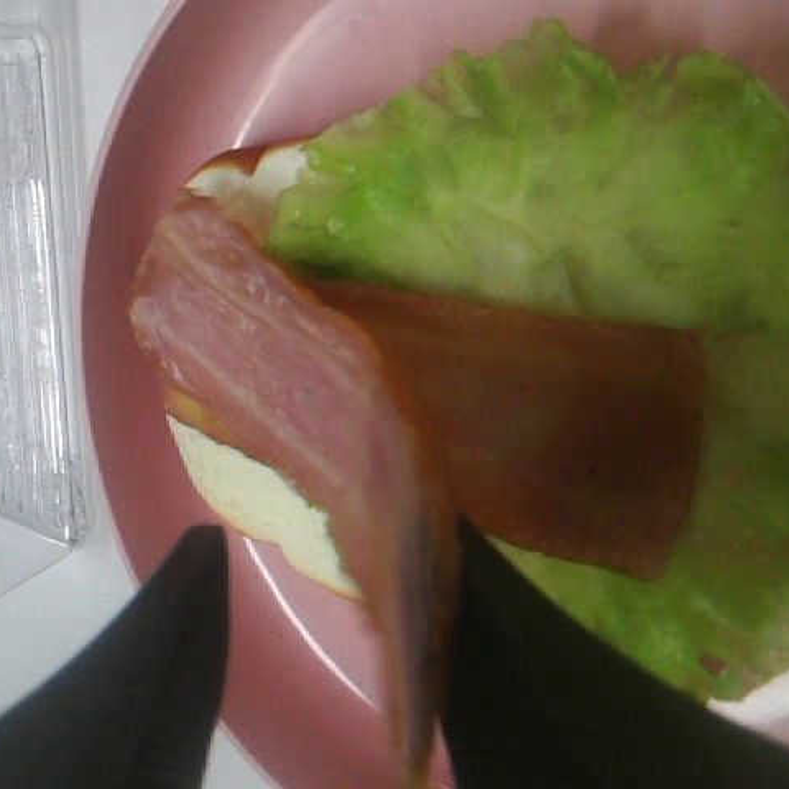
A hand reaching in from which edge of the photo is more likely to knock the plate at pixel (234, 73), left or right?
left
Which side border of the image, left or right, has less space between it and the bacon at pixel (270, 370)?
left
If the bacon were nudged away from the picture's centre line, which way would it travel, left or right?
left
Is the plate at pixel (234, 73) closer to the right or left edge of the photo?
left
